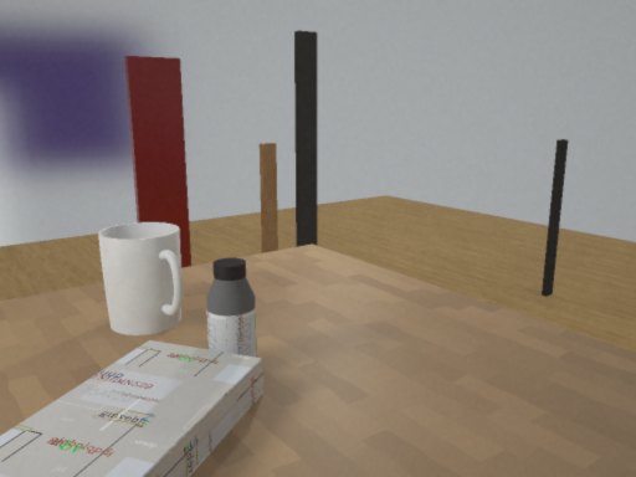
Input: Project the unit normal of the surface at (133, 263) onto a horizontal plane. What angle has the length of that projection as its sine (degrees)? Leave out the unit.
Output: 89
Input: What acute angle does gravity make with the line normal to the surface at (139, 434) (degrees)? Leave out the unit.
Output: 0
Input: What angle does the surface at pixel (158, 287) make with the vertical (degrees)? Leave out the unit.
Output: 2
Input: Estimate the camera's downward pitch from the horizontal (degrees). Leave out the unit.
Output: 14
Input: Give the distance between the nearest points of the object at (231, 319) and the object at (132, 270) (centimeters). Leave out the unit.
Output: 7.6
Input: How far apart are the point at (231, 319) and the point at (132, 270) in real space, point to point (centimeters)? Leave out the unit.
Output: 15.7
